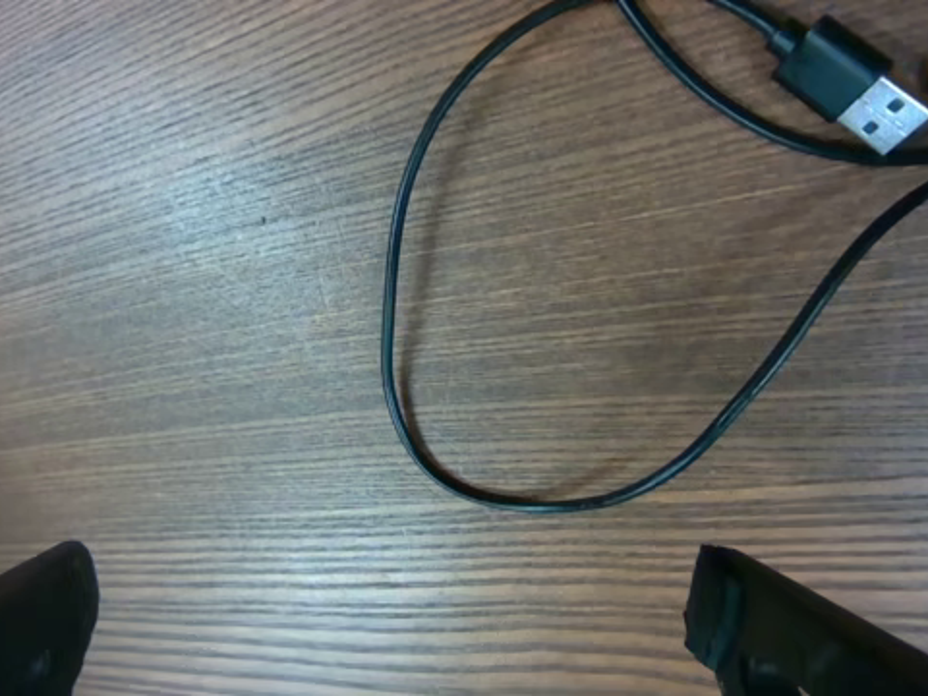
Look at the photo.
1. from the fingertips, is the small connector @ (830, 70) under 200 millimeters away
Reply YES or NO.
YES
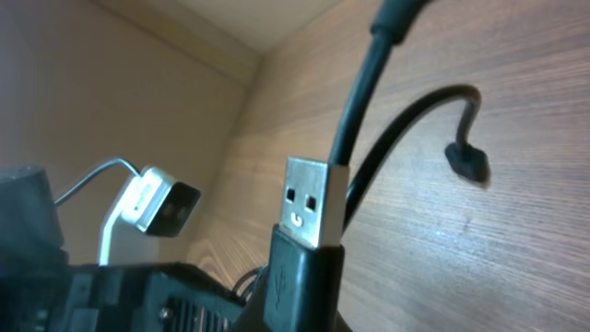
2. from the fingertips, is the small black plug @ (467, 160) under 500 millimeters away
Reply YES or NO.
YES
